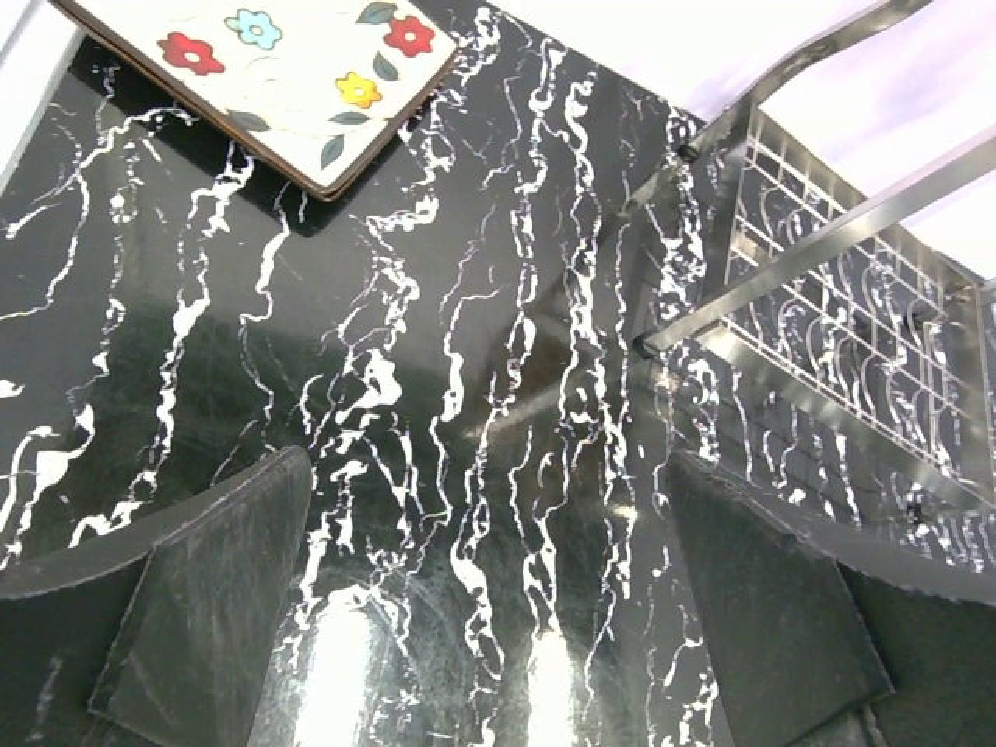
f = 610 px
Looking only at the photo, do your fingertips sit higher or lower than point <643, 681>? The fingertips are higher in the photo.
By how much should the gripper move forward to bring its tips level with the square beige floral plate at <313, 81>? Around 365 millimetres forward.
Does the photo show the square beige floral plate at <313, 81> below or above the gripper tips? In the photo, the square beige floral plate at <313, 81> is above the gripper tips.
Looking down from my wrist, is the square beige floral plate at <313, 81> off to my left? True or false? True
